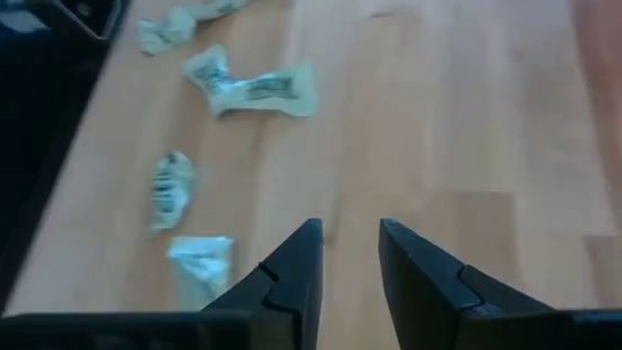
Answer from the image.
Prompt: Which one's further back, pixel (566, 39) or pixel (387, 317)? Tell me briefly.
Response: Pixel (566, 39) is farther.

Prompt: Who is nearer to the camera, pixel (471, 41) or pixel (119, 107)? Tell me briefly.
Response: The closer one is pixel (471, 41).

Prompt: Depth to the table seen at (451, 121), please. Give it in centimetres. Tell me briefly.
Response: It's about 20.4 cm away.

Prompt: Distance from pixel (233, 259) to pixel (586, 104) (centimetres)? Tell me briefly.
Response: Approximately 20.6 cm.

